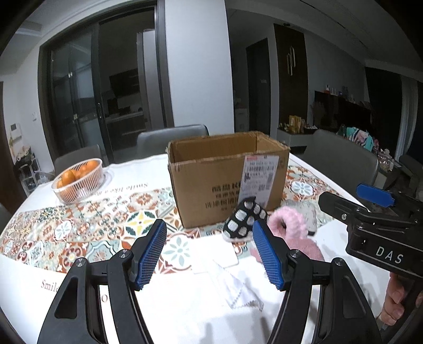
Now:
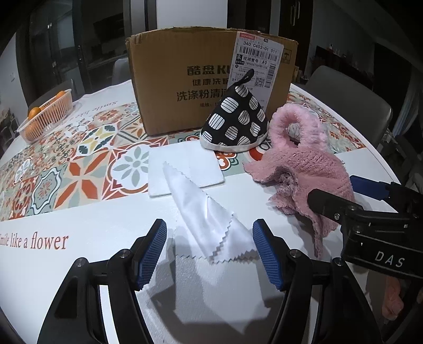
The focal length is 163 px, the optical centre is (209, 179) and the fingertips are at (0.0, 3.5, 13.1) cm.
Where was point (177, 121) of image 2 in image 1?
[205, 219]
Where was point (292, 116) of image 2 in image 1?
[281, 219]
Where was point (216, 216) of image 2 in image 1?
[234, 285]
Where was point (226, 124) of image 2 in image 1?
[239, 227]
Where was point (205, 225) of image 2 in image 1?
[228, 290]
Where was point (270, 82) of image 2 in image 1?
[269, 185]
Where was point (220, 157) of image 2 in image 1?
[235, 246]
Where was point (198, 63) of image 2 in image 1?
[219, 183]
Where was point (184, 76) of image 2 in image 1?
[210, 193]
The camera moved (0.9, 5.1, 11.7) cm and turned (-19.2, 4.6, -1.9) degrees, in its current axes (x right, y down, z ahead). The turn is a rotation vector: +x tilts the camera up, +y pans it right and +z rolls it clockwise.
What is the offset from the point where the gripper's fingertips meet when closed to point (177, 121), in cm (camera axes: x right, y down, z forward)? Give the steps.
Match in image 1: (205, 219)
Lens distortion: too large to triangulate
Depth by eye ≈ 21.6 cm
Right of the camera ≈ -4.5 cm
Down from the camera ≈ -8.2 cm
From the fingertips = (right, down, depth) - fingertips = (-4.5, -8.2, 21.6) - (0.0, 3.5, 13.1) = (-4.5, -11.7, 8.5) cm
Between the fingers? no
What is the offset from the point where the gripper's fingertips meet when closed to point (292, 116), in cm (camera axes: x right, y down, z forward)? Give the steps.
Match in image 1: (281, 219)
Lens distortion: too large to triangulate
Depth by eye ≈ 15.2 cm
Right of the camera ≈ 9.0 cm
Down from the camera ≈ -6.9 cm
From the fingertips = (right, down, depth) - fingertips = (9.0, -6.9, 15.2) - (0.0, 3.5, 13.1) = (9.0, -10.4, 2.1) cm
Between the fingers? no
